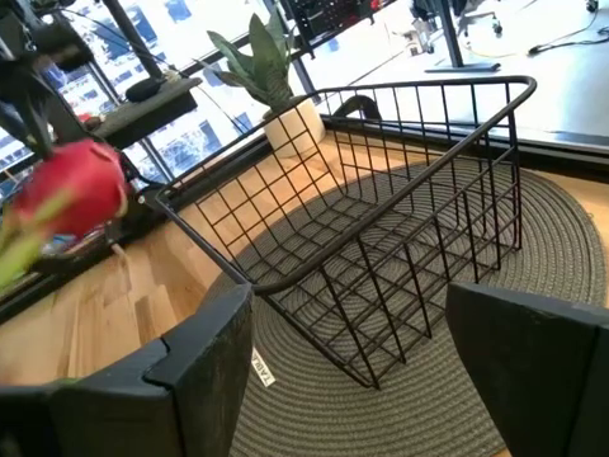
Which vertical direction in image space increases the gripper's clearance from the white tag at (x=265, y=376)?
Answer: up
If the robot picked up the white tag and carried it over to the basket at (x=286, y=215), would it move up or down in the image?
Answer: up
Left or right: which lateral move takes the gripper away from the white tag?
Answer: right
